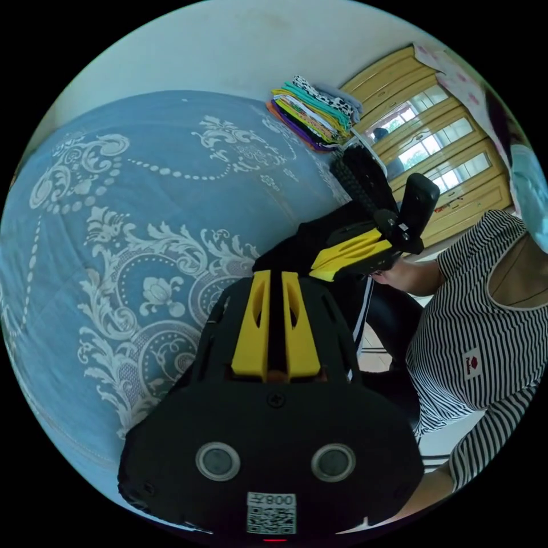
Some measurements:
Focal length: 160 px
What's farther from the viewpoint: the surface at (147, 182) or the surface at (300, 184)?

the surface at (300, 184)

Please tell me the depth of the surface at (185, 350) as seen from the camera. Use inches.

~6.4 inches

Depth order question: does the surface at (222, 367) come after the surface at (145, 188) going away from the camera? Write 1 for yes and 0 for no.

0

